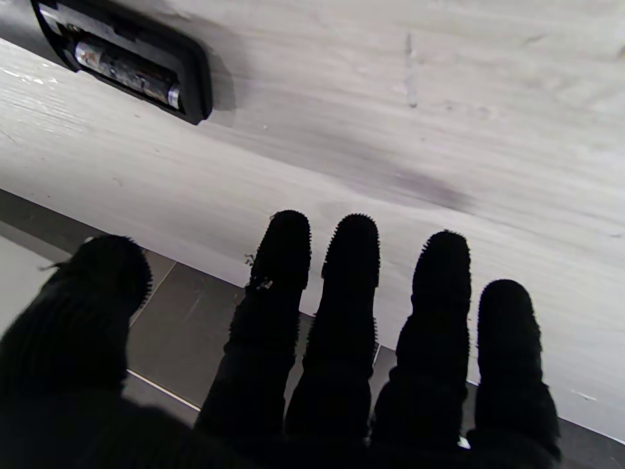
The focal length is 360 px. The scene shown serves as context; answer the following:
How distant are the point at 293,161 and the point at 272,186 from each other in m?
0.03

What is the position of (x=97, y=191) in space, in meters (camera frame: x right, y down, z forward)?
(-0.187, -0.038, 0.305)

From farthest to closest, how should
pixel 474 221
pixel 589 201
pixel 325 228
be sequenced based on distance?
pixel 325 228, pixel 474 221, pixel 589 201

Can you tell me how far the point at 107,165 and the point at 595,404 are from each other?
393mm

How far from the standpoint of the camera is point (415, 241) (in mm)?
167

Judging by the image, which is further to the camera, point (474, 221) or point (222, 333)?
point (222, 333)

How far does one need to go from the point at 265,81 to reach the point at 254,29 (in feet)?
0.06

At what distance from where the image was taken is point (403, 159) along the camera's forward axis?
12.4 centimetres

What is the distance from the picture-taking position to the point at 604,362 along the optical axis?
19.8cm

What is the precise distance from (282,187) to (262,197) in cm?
2.1

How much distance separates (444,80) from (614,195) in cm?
6.0

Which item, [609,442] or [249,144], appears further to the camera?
[609,442]

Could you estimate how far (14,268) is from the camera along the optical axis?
50.9 cm

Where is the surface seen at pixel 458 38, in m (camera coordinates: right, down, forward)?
(0.033, -0.045, 0.082)

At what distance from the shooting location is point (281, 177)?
16.5cm

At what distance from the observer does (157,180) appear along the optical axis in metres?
0.23

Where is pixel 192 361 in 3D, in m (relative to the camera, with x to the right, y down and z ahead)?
(-0.145, 0.152, 0.421)

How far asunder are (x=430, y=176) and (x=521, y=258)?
56mm

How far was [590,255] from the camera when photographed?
12.8 cm

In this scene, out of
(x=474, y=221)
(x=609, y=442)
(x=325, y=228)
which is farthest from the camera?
(x=609, y=442)

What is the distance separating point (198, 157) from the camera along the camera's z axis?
0.591 feet

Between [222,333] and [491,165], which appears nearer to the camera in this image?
[491,165]

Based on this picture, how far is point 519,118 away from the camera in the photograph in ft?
0.31
